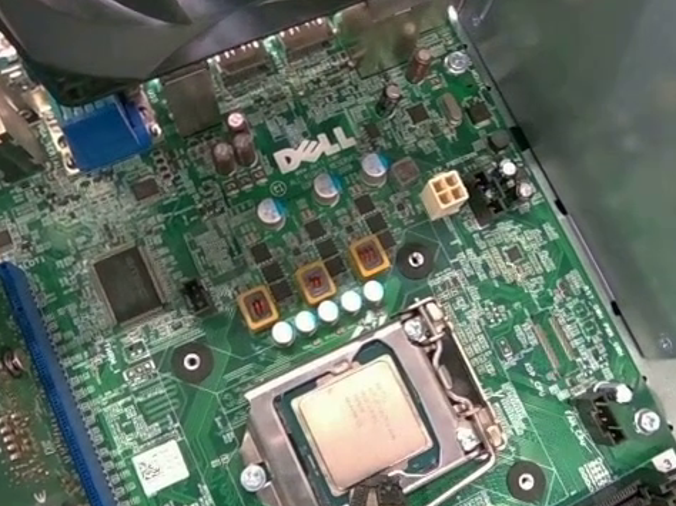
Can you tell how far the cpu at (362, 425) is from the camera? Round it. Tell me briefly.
16 centimeters, roughly.
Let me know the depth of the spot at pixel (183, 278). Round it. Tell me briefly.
It's about 17 centimeters away.
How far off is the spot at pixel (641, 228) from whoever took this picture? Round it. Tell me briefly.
It's about 17 centimeters away.
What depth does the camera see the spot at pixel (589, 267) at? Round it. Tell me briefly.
Estimated at 19 centimeters.
